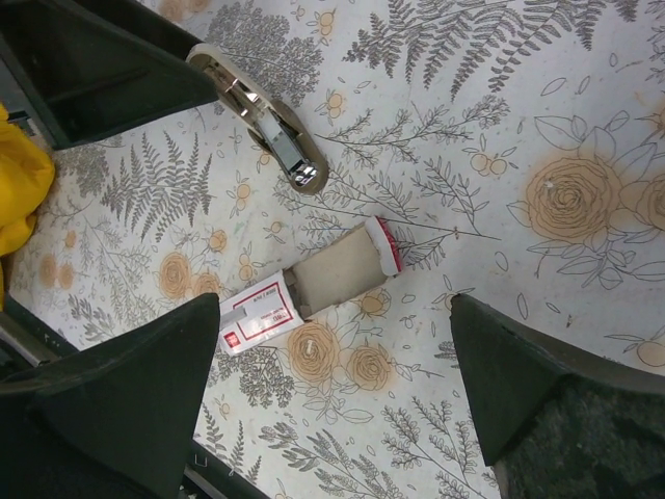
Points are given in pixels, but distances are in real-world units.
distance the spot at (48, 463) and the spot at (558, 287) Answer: Around 20.3 centimeters
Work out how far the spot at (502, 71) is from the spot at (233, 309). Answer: Around 21.7 centimeters
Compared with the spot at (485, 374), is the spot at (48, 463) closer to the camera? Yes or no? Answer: Yes
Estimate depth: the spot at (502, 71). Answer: Around 21.4 centimeters
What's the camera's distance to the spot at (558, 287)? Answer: Around 19.5 centimeters
